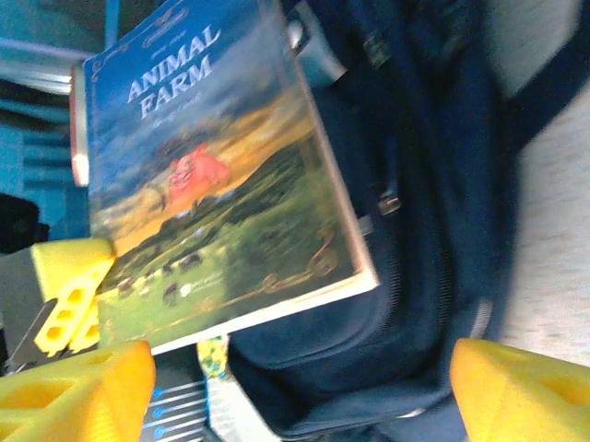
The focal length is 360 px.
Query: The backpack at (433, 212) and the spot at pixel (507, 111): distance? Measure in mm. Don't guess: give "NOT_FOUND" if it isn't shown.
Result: 58
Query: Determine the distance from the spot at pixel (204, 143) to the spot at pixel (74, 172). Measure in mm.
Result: 356
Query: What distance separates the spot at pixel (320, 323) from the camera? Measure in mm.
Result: 217
